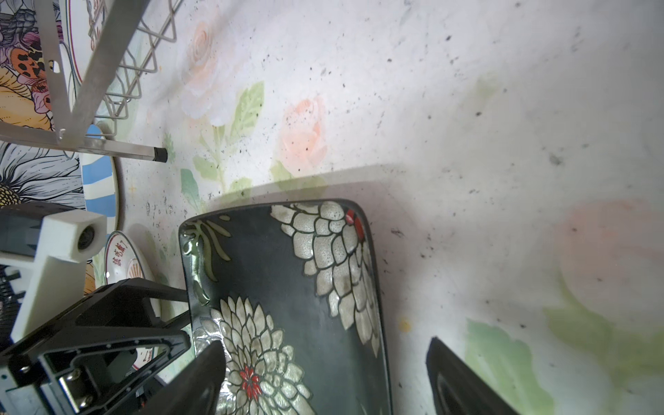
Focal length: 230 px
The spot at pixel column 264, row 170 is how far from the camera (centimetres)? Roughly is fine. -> Around 19 centimetres.
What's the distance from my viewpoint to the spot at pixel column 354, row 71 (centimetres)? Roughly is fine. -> Around 13 centimetres.
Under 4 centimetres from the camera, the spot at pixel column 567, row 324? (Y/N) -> N.
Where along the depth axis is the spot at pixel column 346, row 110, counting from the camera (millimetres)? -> Around 140 millimetres.
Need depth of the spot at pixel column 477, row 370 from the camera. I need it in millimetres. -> Around 114 millimetres.
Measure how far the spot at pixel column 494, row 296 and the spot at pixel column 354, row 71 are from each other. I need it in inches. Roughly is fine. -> Around 5 inches.
